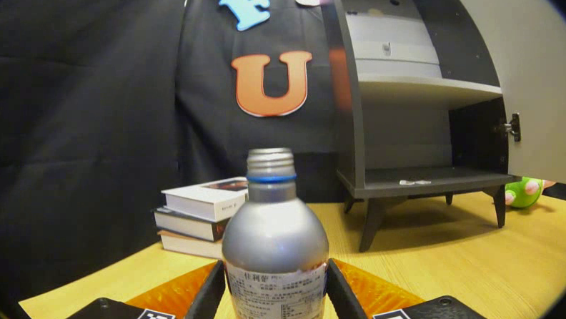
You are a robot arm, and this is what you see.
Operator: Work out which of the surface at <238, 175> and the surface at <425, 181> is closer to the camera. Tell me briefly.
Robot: I'd say the surface at <425, 181>.
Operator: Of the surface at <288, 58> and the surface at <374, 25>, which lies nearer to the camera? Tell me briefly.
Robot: the surface at <374, 25>
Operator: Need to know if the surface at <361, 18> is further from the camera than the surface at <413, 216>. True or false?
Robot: true
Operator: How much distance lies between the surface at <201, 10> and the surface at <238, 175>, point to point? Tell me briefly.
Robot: Estimated: 0.915 m.
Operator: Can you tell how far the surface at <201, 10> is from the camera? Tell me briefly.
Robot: 0.831 m or so.
